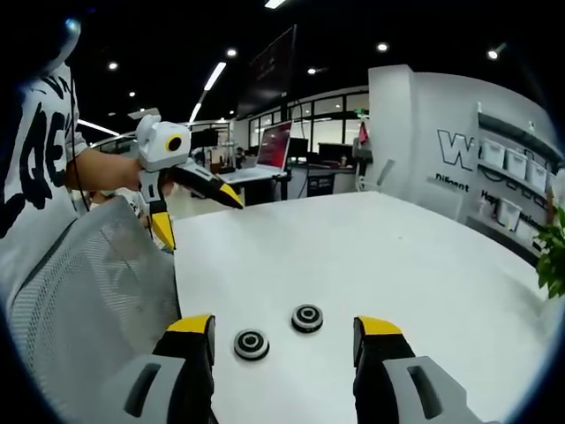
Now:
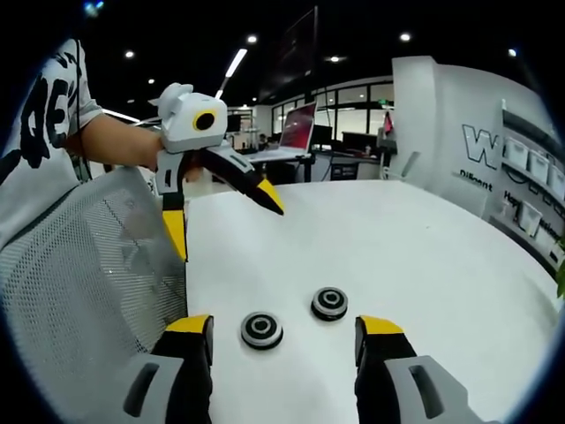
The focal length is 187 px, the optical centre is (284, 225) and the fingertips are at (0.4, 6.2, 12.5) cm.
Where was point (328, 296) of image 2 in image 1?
[305, 312]
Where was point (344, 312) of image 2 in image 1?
[320, 325]
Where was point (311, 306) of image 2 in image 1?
[291, 321]
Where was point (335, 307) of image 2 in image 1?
[311, 321]
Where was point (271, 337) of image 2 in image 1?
[259, 350]
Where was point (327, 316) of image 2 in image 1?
[306, 329]
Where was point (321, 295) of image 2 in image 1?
[299, 312]
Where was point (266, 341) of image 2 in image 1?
[256, 353]
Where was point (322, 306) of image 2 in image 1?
[301, 321]
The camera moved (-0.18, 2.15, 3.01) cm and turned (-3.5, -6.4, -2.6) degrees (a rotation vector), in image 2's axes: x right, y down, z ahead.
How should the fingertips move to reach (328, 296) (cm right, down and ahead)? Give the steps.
In image 1: (305, 312)
Lens distortion: small
Corrected for the turn = (305, 312) rotated by (3.5, 6.4, 2.6) degrees = (322, 301)
Parallax in x = 322 - 328 = -6 px, too small to triangulate
Depth ~ 20.5 cm
Right of the camera ~ 5.3 cm
Down from the camera ~ 8.4 cm
Offset = (right, down, depth) - fingertips = (5.3, 8.4, 20.5) - (0.4, 6.2, 12.5) = (4.9, 2.2, 8.0) cm
Between the fingers? no
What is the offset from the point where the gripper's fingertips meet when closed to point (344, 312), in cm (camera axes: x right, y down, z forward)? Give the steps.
In image 1: (320, 325)
Lens distortion: too large to triangulate
Depth ~ 19.1 cm
Right of the camera ~ 7.0 cm
Down from the camera ~ 10.1 cm
Offset = (right, down, depth) - fingertips = (7.0, 10.1, 19.1) - (0.4, 6.2, 12.5) = (6.6, 3.9, 6.6) cm
Between the fingers? no
